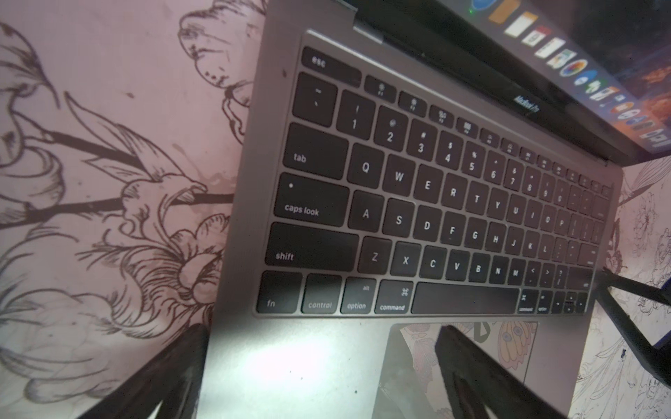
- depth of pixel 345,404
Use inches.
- About 4.5 inches
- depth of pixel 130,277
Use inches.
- About 3.3 inches
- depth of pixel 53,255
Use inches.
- About 3.0 inches
